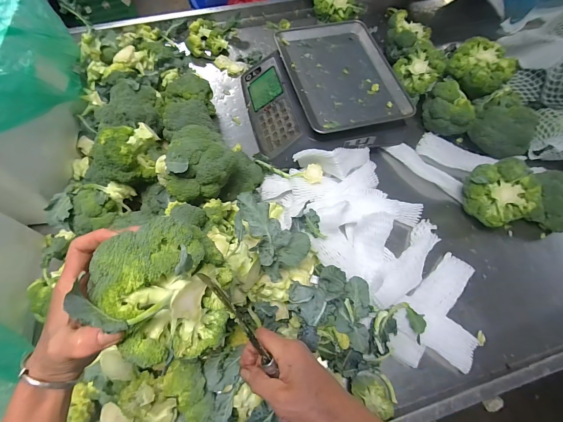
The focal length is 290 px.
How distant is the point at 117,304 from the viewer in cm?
23.4

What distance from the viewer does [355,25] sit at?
71.7 cm

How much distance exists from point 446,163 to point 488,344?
389 millimetres

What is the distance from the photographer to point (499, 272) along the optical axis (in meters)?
0.599

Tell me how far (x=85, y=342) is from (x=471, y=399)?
1.860 ft

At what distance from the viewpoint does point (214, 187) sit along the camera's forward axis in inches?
20.03

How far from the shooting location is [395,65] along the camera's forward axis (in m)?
0.754

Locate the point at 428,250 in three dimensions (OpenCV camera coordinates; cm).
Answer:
(30.1, 8.2, 60.0)

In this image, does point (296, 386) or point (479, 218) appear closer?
point (296, 386)

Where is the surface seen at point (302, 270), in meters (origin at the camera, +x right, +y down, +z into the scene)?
(0.039, 0.109, 0.533)

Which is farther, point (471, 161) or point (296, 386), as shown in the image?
point (471, 161)

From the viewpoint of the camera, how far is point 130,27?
82.2cm

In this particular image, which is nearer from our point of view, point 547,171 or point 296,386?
point 296,386

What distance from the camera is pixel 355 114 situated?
0.620m

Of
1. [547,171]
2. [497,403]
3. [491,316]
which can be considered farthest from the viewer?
[497,403]

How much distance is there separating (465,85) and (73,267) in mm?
779

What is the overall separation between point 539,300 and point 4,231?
981mm

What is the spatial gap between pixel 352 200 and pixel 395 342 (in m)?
0.277

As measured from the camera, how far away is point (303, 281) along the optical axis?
1.666 ft

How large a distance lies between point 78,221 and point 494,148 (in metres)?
0.840

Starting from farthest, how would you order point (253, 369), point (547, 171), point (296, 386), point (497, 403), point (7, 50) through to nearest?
1. point (497, 403)
2. point (547, 171)
3. point (7, 50)
4. point (253, 369)
5. point (296, 386)

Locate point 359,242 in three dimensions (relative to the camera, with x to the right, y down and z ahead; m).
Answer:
(0.157, 0.064, 0.586)

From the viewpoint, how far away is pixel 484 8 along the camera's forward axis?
0.862m
